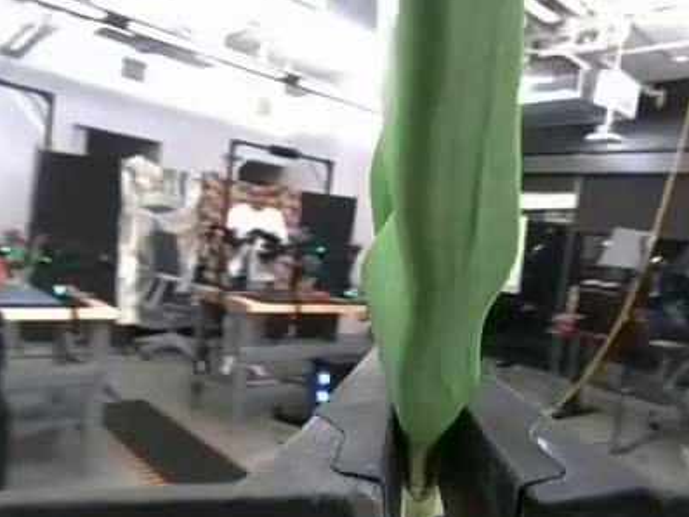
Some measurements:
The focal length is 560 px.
| the spot at pixel x=103, y=429 depth from viewpoint | 3.47 m |
| sensor-to-spot at pixel x=575, y=242 distance | 4.95 m |
| d(the green leaf located at x=445, y=203, the spot at pixel x=641, y=132) | 5.41 m |
| depth reading for the green leaf located at x=445, y=203 | 0.06 m |
| distance camera to the spot at pixel x=641, y=132 | 4.72 m |
